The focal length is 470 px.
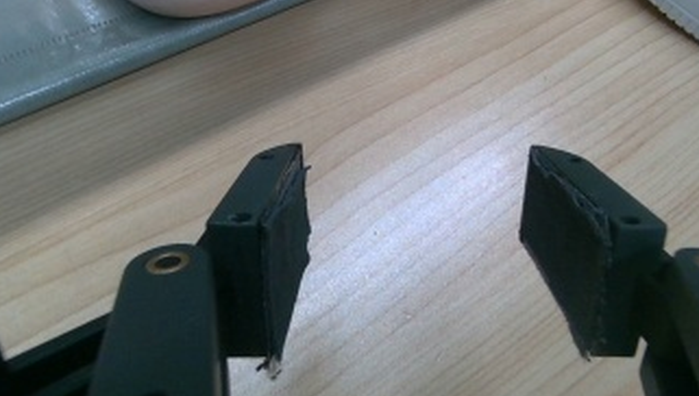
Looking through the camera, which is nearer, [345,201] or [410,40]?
[345,201]

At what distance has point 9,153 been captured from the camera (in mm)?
176

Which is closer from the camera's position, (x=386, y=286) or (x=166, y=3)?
(x=386, y=286)

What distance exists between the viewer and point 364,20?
215 mm

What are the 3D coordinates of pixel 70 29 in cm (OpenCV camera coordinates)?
(-11.3, -6.9, 19.9)

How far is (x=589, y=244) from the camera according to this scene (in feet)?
0.260

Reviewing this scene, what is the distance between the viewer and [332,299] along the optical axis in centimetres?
15.3

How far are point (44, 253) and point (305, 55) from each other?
12.0 centimetres

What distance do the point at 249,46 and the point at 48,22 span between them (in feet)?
0.264

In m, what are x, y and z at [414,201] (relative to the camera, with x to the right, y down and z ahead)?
(0.024, 0.001, 0.172)

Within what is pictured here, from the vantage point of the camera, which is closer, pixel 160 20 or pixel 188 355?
pixel 188 355

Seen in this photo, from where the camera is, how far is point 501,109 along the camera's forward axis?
0.194 meters

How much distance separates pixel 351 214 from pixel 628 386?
0.344 feet

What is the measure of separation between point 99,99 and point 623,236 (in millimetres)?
187

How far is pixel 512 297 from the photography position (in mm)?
155

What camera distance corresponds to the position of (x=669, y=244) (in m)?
0.165

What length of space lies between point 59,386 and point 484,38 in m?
0.204

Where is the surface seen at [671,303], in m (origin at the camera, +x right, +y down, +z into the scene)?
(0.048, 0.016, 0.067)

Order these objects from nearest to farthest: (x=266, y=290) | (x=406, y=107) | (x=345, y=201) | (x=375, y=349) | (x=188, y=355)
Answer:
(x=188, y=355) → (x=266, y=290) → (x=375, y=349) → (x=345, y=201) → (x=406, y=107)

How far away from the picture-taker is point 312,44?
0.206 m

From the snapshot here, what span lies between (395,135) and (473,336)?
8.0 cm

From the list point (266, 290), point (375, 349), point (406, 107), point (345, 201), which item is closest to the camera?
point (266, 290)

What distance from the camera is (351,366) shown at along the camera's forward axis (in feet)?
0.471
